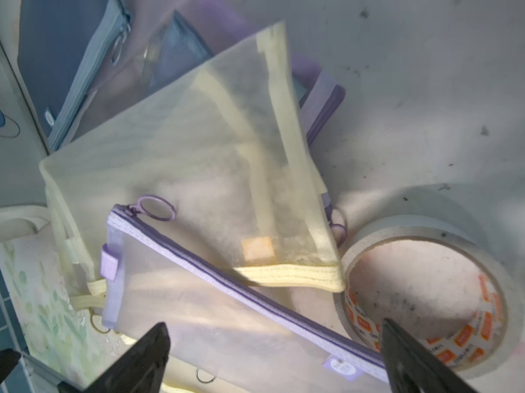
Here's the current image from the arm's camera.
Suppose a straight sweep across the picture passes the purple-trimmed pouch at (223, 326) and then the tape roll at (428, 306). Does it end on the left or right side?
1: right
2: left
Answer:
1
To find the tape roll at (428, 306) in a copy of this photo rotated 180 degrees, should you look on the right or left?
1: left
2: right
Answer:
1
